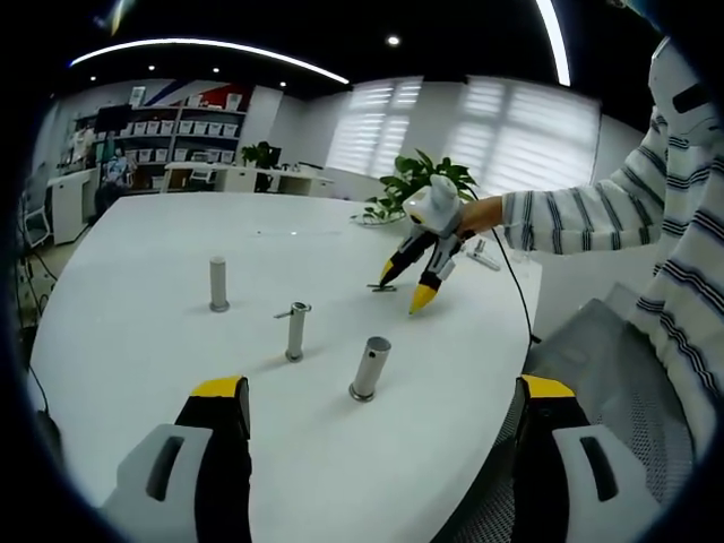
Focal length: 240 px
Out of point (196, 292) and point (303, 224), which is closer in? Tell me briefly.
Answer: It looks like point (196, 292) is nearer.
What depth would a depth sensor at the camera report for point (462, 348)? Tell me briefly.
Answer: I'd say 12.7 in.
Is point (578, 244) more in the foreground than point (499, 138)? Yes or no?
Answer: yes
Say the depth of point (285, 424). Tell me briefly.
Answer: About 6.0 in from the camera.
